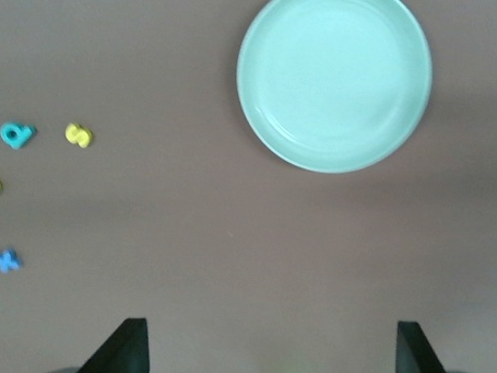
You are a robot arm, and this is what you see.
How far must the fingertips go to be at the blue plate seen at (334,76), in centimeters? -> 33.7
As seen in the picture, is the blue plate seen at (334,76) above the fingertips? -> yes
